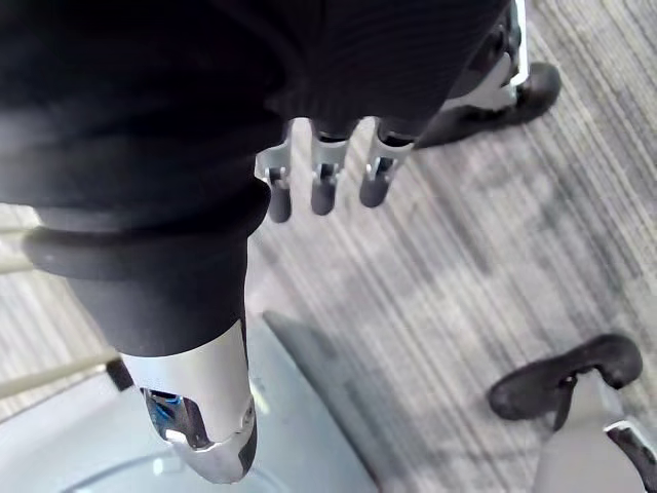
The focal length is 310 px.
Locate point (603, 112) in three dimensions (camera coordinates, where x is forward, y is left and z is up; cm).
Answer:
(39.3, -36.4, 18.8)

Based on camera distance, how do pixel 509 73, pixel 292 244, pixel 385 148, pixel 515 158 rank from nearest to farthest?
pixel 385 148 → pixel 509 73 → pixel 515 158 → pixel 292 244

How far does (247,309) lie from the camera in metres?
0.692

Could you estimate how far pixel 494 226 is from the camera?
463mm

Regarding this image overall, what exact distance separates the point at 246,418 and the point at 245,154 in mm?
69

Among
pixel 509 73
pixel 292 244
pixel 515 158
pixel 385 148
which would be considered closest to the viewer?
pixel 385 148

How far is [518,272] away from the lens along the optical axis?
1.509 feet

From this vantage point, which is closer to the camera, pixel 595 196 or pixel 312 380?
pixel 595 196

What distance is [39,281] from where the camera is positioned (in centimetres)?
115.5

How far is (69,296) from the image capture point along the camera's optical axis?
3.496 ft

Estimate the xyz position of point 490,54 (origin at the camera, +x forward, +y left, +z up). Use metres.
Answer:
(0.268, -0.148, 0.177)

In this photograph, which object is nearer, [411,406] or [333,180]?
[333,180]

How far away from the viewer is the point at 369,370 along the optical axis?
1.926 feet

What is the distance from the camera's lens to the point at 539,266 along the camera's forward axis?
1.471 feet

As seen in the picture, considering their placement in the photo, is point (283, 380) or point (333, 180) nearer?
point (333, 180)

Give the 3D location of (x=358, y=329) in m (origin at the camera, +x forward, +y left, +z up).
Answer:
(0.580, -0.073, -0.131)

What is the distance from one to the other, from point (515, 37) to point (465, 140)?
17.3 centimetres

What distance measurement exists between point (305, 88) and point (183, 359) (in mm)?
64

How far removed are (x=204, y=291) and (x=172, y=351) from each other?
0.016 metres

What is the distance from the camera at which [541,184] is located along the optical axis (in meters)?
0.433

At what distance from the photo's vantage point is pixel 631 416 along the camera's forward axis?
42.6 centimetres

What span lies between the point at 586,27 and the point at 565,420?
515 mm

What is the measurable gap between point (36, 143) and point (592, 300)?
0.572 m
